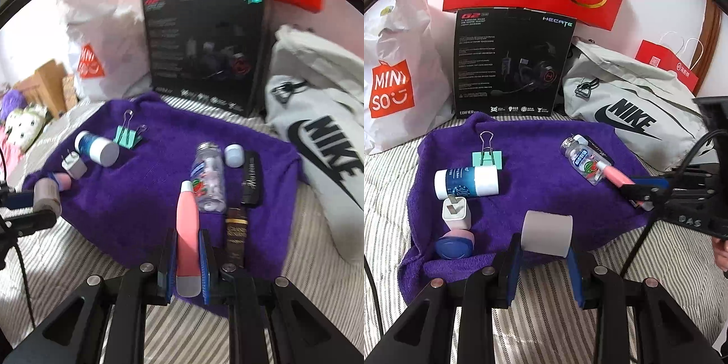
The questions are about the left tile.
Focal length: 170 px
### Between the tube near <96, 148> and the plug near <74, 167>, what's the distance (cm)? Just the number.
4.5

### From the camera's point of view, is the plug near <74, 167> or the point at <106, 286> farther away?
plug near <74, 167>

### Report the depth difference of the clip near <128, 136> with respect to the roll near <47, 193>. [cm] Just the number.
12.9

